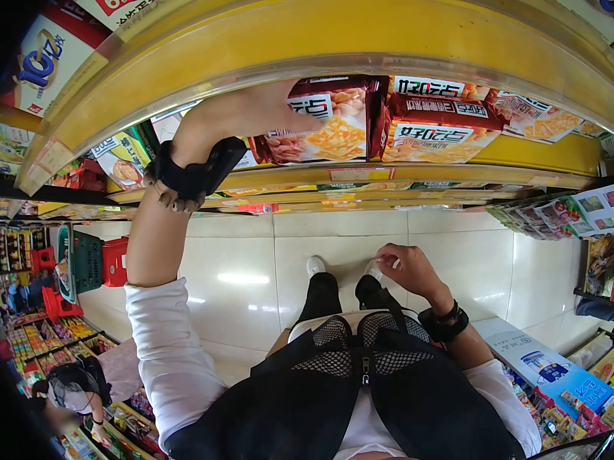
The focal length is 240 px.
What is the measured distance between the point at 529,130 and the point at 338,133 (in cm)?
31.0

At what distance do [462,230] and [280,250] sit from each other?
3.597 ft

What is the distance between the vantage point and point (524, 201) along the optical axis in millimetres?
491

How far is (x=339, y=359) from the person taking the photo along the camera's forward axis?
0.28 metres

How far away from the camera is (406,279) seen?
1.118 ft

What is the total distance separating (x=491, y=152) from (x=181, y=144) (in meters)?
0.40

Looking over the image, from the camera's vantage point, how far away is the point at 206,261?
5.107 feet

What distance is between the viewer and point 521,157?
25.1 cm

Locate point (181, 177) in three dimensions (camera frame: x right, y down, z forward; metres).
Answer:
(-0.106, -0.042, 0.175)

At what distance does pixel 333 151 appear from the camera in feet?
0.90

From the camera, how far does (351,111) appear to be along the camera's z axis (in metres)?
0.22

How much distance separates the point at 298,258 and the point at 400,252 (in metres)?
1.04

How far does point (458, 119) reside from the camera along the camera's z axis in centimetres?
16.8

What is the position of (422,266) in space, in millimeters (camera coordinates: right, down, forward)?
(182, 60, 340)

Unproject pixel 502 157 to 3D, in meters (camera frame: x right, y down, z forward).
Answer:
(0.302, -0.113, 0.262)

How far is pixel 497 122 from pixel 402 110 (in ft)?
0.34

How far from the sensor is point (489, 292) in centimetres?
115.6
